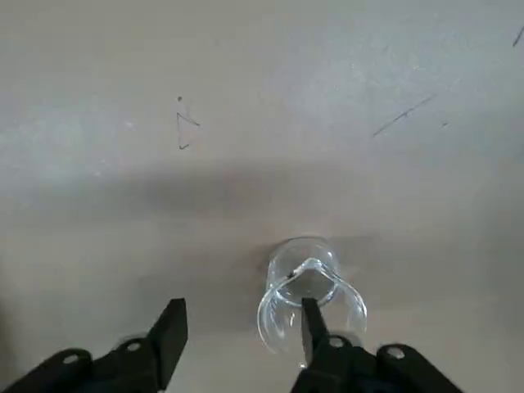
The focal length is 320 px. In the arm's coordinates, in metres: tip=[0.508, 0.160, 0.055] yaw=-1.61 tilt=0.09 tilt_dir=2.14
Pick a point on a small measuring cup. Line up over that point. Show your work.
Small measuring cup: at (308, 286)
Spot straight below the gripper: (255, 270)
Gap right in the picture ≈ 0.033 m
Gap up in the picture ≈ -0.010 m
Picture right, in the arm's axes = (cos(yaw), sin(yaw)) = (cos(-1.61), sin(-1.61)) = (-0.039, -0.999)
Picture up, in the arm's axes = (-sin(yaw), cos(yaw)) = (0.999, -0.039)
Move = gap right × picture right + gap up × picture up = 0.033 × (-0.039, -0.999) + (-0.010) × (0.999, -0.039) = (-0.011, -0.033) m
Goal = tip + move = (0.508, 0.160) + (-0.011, -0.033) = (0.497, 0.127) m
Distance to move = √((-0.011)² + (-0.033)²) = 0.035 m
Lined up before the move (within 0.02 m)? 0.035 ≥ 0.02, so no
